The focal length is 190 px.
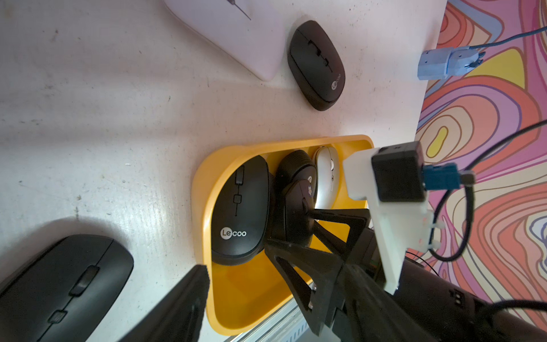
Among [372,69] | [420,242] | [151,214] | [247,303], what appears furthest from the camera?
[372,69]

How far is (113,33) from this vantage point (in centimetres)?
12.1

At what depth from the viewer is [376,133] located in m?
0.40

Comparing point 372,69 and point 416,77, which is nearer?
point 372,69

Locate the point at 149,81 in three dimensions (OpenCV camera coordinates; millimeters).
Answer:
(-90, -59, 139)

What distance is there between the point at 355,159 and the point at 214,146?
0.12 metres

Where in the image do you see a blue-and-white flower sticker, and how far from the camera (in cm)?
(310, 191), 23.1 cm

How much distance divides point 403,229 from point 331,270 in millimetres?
59

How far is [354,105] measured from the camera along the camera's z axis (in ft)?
1.05

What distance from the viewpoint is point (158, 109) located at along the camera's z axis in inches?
5.76

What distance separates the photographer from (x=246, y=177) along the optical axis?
0.536 feet

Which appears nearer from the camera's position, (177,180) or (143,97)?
(143,97)

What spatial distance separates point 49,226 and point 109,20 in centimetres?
12.9

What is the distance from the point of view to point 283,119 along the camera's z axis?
0.23 m

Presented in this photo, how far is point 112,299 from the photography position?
0.456ft

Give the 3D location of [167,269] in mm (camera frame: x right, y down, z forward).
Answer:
(-102, 90, 181)

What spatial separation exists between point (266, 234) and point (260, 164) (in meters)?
0.07

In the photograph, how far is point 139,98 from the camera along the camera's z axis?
137mm
